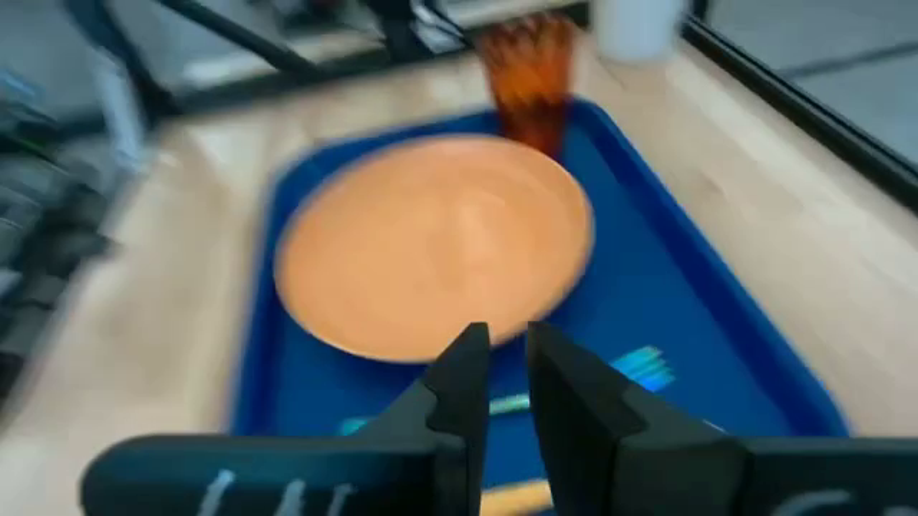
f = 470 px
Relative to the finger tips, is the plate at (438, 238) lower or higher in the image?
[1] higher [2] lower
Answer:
1
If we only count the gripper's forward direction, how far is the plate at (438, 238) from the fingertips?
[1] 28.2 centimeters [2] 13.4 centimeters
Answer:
1
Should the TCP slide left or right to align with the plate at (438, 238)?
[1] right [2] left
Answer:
2
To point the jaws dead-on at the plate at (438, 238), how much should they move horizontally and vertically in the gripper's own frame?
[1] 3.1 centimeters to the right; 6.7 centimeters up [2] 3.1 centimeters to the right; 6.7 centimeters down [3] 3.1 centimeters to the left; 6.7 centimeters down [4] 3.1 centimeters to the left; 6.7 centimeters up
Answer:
3
